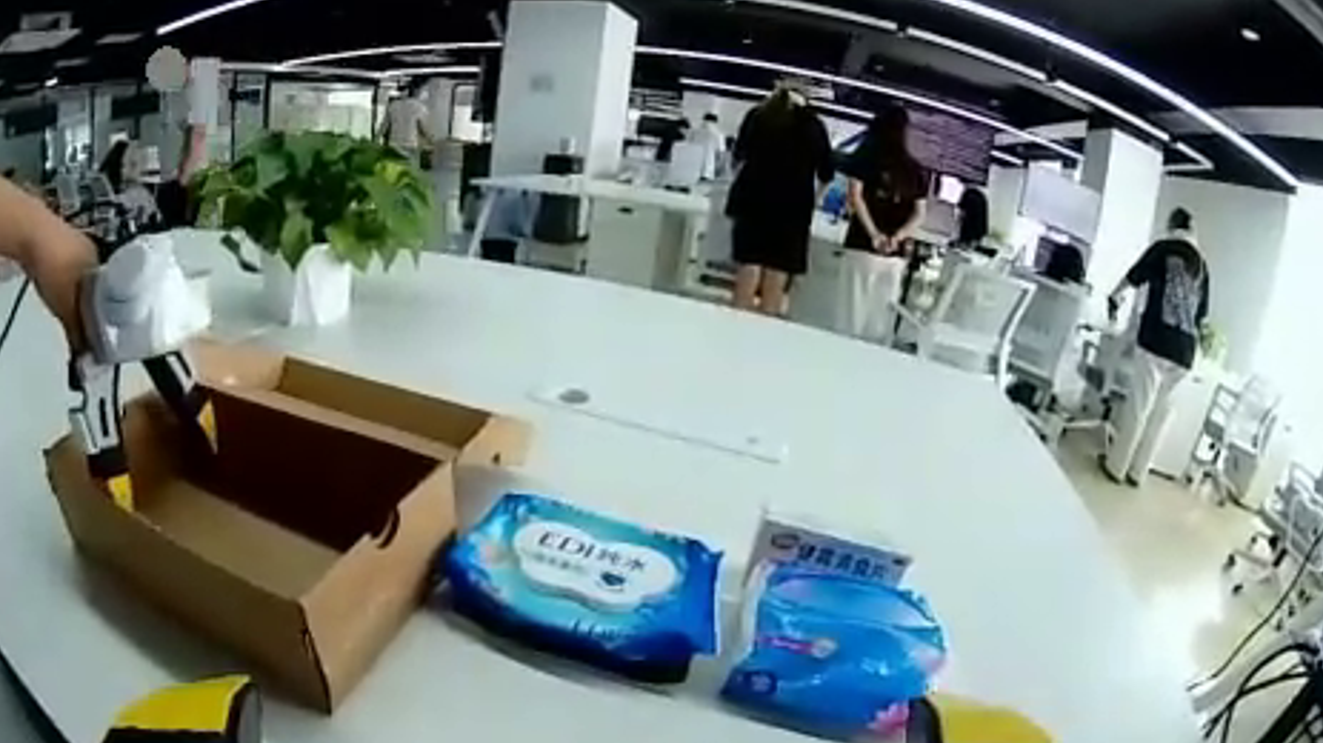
Going by the picture, should the potted plant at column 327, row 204 be shifted right or left to make it more off-centre? -> Left.
If the image is rotated 180 degrees, which side of the blue soft pack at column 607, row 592 does the potted plant end up on: left or right? -> Right.
